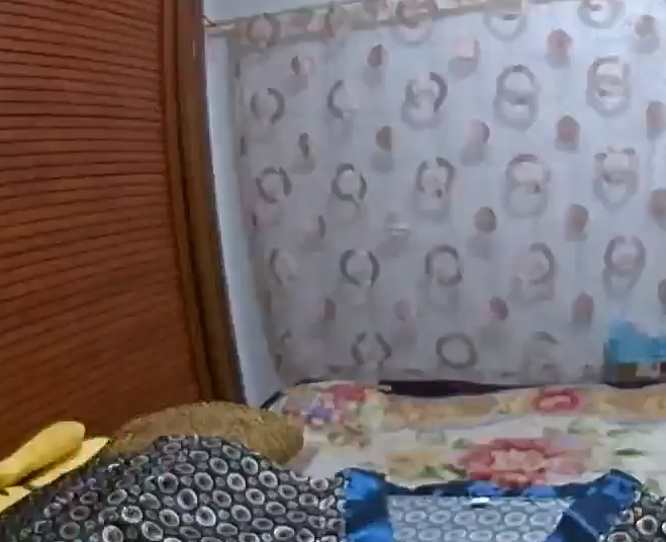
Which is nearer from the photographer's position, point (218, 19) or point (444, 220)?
point (444, 220)

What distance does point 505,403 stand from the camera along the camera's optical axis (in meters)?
1.430

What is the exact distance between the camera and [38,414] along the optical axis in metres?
1.023

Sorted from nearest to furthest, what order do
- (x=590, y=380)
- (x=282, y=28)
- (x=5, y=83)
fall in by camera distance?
(x=5, y=83) < (x=590, y=380) < (x=282, y=28)

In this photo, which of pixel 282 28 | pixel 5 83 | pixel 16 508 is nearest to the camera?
pixel 16 508

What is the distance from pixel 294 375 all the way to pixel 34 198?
1.599 meters

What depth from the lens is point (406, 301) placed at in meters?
2.289

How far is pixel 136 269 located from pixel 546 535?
1133 millimetres

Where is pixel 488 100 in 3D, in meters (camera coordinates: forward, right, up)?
(2.104, 0.512, 0.617)

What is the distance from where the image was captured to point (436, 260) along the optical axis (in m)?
2.228

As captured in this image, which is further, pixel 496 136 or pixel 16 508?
pixel 496 136

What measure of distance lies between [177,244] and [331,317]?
3.413 feet

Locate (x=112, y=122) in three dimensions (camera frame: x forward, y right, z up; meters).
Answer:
(1.287, -0.489, 0.341)

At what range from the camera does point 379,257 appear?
2.313 metres

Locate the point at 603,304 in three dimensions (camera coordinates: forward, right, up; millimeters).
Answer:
(2007, 927, -95)

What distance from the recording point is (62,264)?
1138mm

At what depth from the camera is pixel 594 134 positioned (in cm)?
197.5

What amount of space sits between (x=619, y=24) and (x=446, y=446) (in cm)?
157.5

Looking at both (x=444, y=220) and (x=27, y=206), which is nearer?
(x=27, y=206)

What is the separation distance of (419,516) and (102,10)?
4.139ft

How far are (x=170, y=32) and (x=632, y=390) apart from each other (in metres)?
1.448

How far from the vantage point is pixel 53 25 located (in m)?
1.107

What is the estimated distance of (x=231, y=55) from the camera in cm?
246.5
